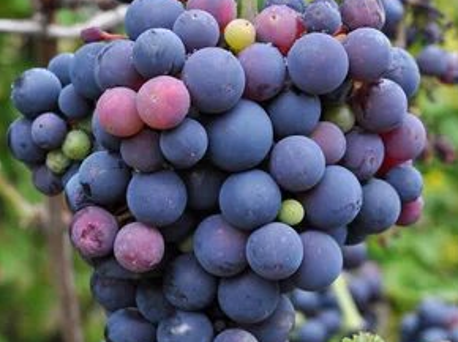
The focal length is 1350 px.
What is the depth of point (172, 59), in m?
0.270
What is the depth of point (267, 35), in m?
0.281
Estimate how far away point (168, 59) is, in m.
0.269
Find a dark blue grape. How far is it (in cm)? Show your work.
Pixel: (240, 137)
Endpoints: (217, 166), (275, 100)
Apparent size = sqrt((275 - 217)**2 + (166 - 100)**2) = 88 px
Physical size ~ 1.8 cm
Depth = focal length * physical size / apparent size = 1350 * 1.8 / 88 = 27.6 cm
